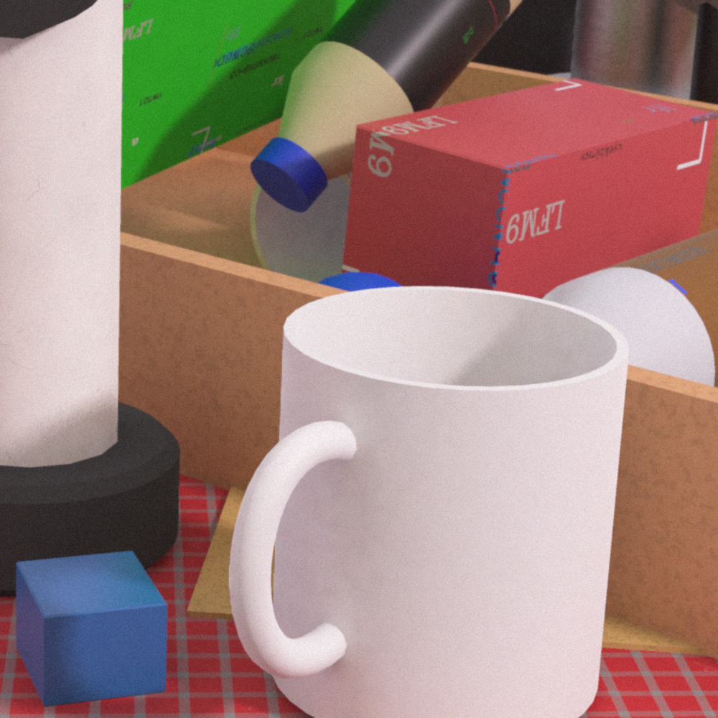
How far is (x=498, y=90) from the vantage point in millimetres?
1055

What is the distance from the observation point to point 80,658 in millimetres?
537

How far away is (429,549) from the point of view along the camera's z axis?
19.98 inches

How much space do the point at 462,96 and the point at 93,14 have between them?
1.683 ft

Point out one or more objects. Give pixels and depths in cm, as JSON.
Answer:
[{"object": "box", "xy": [525, 187], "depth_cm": 75.6}, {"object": "block", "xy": [90, 627], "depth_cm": 53.6}]

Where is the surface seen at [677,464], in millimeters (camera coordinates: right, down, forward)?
(90, 30, 579)

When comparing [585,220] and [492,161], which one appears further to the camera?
[585,220]

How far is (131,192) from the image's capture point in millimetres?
1071

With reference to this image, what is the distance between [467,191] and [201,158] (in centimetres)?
42.2

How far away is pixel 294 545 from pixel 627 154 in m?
0.331

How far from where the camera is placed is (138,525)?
24.01 inches

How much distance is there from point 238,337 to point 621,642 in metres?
0.167

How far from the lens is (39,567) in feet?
1.834

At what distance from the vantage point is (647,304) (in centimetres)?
69.3

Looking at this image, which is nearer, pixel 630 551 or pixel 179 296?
pixel 630 551

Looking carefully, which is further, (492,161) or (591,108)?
(591,108)

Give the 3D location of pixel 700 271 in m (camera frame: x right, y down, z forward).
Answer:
(0.121, -0.031, 0.727)

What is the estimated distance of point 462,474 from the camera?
50.1cm
